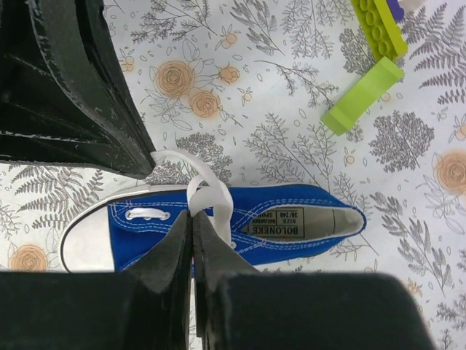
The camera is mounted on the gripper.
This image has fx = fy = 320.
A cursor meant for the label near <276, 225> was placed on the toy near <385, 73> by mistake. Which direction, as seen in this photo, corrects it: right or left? left
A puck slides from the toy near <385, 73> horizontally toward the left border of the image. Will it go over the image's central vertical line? yes
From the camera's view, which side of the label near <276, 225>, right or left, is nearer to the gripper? left
